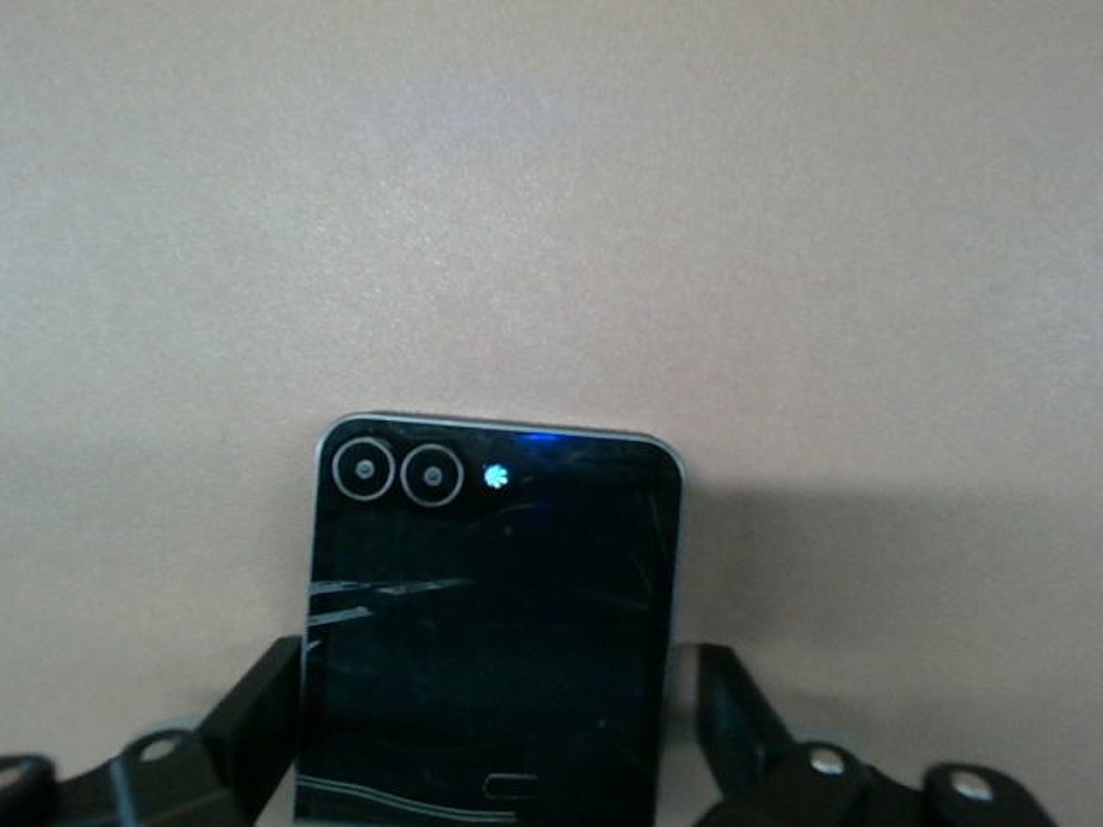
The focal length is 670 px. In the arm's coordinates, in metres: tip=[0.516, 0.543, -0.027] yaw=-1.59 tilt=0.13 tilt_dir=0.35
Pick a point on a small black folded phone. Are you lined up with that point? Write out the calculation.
Small black folded phone: at (490, 605)
Spot straight below the gripper: (511, 658)
Gap right in the image ≈ 0.000 m
Gap up in the image ≈ 0.022 m
Image right, in the arm's axes = (cos(yaw), sin(yaw)) = (cos(-1.59), sin(-1.59)) = (-0.019, -1.000)
Image up, in the arm's axes = (-sin(yaw), cos(yaw)) = (1.000, -0.019)
Move = gap right · image right + gap up · image up = 0.000 · (-0.019, -1.000) + 0.022 · (1.000, -0.019) = (0.022, 0.000) m
Target = tip + move = (0.516, 0.543) + (0.022, 0.000) = (0.538, 0.543) m
Distance to move = √(0.022² + 0.000²) = 0.022 m
Lined up (within 0.02 m)? 0.022 ≥ 0.02, so no
